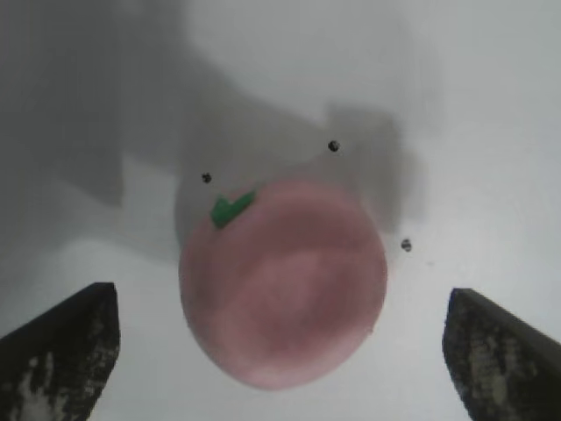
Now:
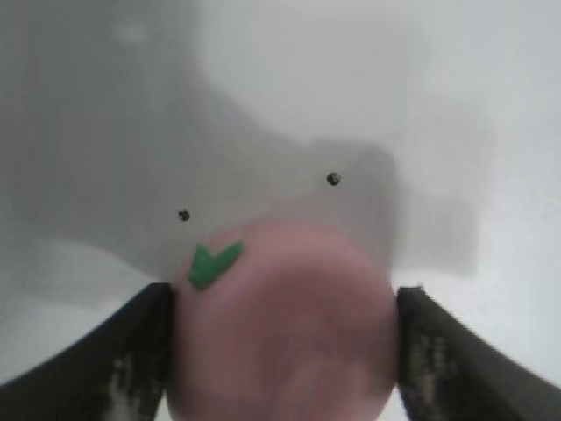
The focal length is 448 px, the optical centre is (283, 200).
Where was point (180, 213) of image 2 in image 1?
[203, 176]
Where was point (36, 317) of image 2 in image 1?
[78, 266]
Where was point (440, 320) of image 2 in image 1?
on the gripper
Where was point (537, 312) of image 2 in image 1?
[509, 261]
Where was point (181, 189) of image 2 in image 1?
[204, 155]
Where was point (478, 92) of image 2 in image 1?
[457, 71]
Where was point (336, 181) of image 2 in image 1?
[336, 148]
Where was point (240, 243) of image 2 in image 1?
[253, 192]
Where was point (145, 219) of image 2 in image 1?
[173, 181]
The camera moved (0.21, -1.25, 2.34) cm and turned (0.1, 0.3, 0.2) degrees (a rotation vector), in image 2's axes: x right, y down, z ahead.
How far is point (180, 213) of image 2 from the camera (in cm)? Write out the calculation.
In image 1: (203, 176)
Lens distortion: small
Corrected for the turn = (203, 176) rotated by (-0.1, -0.3, -0.2) degrees = (201, 177)
Parallax in y = 177 − 213 = -36 px
Pixels from centre = 177 − 200 = -23 px
Depth = (focal length × move down − pixels from centre × move ahead) / parallax = (448 × (-1.25) − (-23) × 2.34) / (-36) = (-560 − (-53.82)) / (-36) = -506.18 / (-36) = 14.1 cm
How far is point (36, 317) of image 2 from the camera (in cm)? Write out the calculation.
In image 1: (78, 266)
Lens distortion: small
Corrected for the turn = (78, 266) rotated by (-0.1, -0.3, -0.2) degrees = (75, 268)
Parallax in y = 268 − 317 = -49 px
Pixels from centre = 268 − 200 = 68 px
Depth = (focal length × move down − pixels from centre × move ahead) / parallax = (448 × (-1.25) − 68 × 2.34) / (-49) = (-560 − 159.12) / (-49) = -719.12 / (-49) = 14.7 cm
